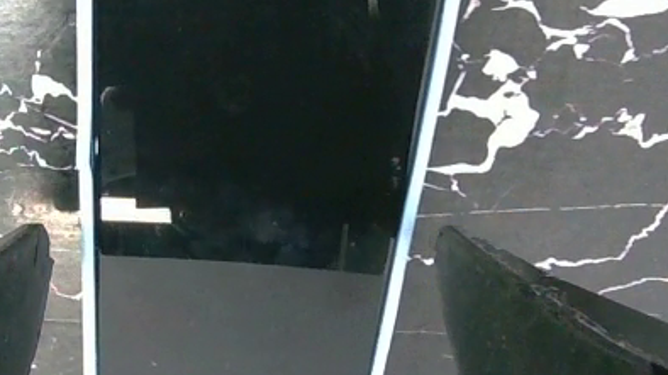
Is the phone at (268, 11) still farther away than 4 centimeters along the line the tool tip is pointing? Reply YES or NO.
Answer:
NO
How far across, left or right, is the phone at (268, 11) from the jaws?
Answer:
0.6 centimeters to the right
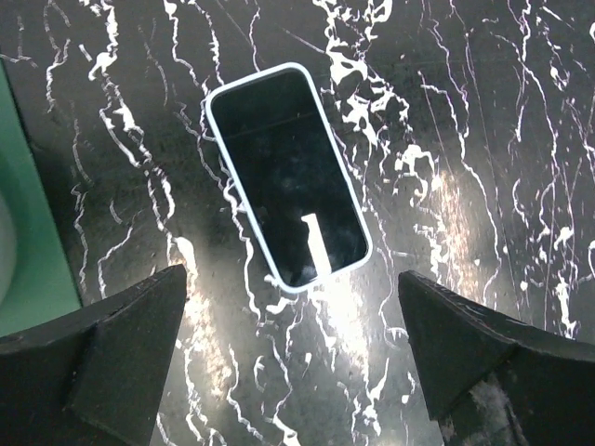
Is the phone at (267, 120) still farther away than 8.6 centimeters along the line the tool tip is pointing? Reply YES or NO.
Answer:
YES
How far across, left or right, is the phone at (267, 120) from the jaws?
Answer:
2.1 centimeters to the left
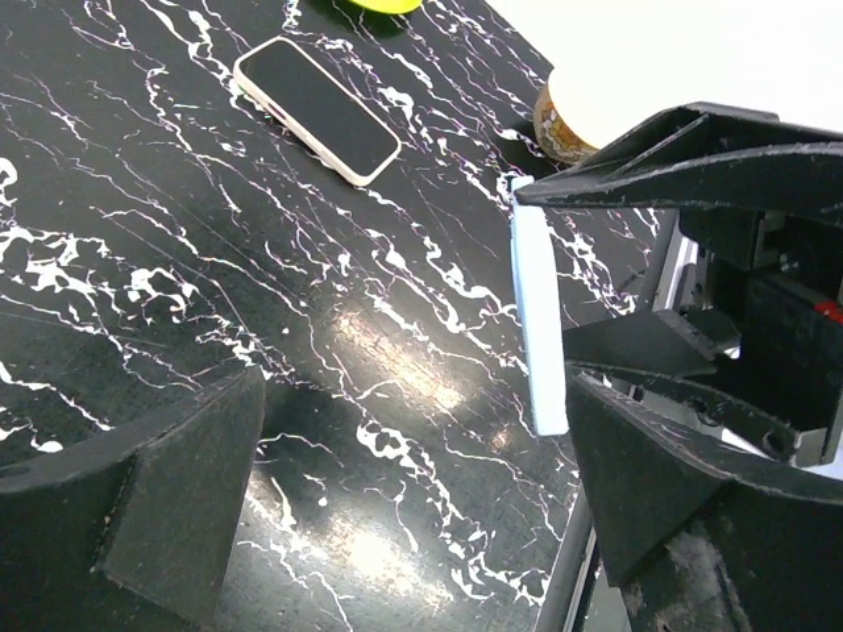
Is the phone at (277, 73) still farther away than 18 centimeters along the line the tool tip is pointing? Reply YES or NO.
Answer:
YES
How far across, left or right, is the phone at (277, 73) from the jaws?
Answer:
13.0 centimeters to the left
